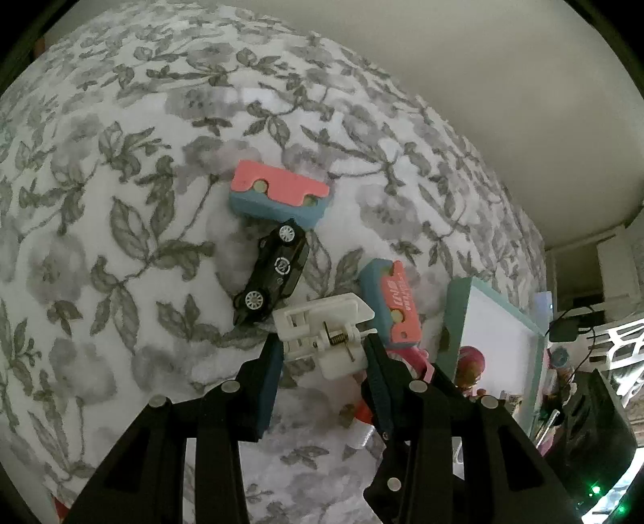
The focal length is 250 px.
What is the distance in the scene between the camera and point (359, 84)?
25.3cm

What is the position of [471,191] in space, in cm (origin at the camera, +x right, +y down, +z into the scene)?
(21.9, -12.4, 29.6)

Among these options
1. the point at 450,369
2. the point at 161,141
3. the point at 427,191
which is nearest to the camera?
the point at 161,141

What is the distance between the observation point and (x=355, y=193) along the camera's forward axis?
0.681 ft

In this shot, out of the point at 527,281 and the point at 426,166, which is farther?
the point at 527,281

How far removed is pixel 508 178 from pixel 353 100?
400 millimetres

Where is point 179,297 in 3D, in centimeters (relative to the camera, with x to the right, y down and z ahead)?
(-9.0, 1.3, 13.9)

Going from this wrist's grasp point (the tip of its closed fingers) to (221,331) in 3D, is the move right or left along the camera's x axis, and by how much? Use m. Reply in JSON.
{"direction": "left", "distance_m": 0.063}

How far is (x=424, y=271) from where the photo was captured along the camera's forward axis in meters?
0.224

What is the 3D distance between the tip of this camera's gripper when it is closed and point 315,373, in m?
0.048

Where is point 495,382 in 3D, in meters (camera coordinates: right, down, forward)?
(0.231, 0.140, 0.246)

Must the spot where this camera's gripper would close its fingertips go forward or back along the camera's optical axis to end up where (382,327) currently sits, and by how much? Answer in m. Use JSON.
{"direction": "forward", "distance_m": 0.028}

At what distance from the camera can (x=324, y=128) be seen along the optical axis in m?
0.209

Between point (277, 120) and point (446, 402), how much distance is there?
237 mm

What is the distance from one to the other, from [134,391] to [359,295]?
0.179 m

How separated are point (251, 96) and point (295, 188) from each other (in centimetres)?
12.2

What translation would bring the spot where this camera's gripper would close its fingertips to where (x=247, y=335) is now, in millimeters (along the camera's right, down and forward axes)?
(-47, 3, 21)

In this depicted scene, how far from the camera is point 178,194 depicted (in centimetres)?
14.9

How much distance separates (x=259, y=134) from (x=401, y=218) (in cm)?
15.1

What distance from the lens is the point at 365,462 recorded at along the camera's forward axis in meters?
0.164

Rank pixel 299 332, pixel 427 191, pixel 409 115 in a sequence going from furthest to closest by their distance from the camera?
pixel 409 115 > pixel 427 191 > pixel 299 332

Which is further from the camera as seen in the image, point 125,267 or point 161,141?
point 161,141

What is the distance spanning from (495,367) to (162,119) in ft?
1.500

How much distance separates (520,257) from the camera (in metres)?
0.336

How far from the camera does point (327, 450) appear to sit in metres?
0.155

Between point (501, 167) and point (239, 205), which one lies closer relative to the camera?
point (239, 205)

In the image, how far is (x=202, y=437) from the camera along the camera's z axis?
53mm
